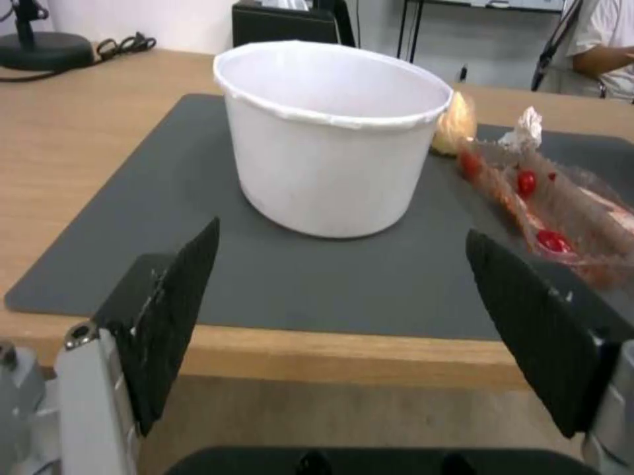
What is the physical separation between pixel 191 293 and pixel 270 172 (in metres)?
0.186

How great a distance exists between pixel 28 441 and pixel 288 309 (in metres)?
0.178

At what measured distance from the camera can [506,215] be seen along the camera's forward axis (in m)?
0.362

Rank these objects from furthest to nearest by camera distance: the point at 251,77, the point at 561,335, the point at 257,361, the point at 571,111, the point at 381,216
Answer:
the point at 571,111 → the point at 251,77 → the point at 381,216 → the point at 257,361 → the point at 561,335

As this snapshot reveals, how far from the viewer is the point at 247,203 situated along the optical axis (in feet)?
1.098

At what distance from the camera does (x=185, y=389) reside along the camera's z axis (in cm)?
107.2

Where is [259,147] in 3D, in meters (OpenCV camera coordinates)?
(-0.048, -0.057, 0.275)

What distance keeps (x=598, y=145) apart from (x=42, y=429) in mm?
753

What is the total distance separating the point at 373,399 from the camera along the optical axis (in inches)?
42.97

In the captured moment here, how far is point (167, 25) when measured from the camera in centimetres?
74.7

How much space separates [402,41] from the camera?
8.615ft

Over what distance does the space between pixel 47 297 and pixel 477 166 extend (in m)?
0.425

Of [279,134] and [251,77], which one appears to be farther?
[251,77]

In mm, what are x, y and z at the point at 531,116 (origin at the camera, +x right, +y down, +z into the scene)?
(324, -135, 478)

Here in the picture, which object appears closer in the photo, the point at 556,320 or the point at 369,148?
the point at 556,320

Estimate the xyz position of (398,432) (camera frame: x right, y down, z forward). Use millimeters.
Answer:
(266, 475, 1030)

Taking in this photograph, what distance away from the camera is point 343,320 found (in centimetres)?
23.9

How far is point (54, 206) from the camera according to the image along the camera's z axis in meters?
0.305

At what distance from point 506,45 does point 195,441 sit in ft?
10.511

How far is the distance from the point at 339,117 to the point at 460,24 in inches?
119.55

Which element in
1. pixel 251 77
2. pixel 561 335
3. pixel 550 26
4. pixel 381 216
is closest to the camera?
pixel 561 335

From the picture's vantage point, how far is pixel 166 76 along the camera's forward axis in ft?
2.035

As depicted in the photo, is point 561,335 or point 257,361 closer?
point 561,335
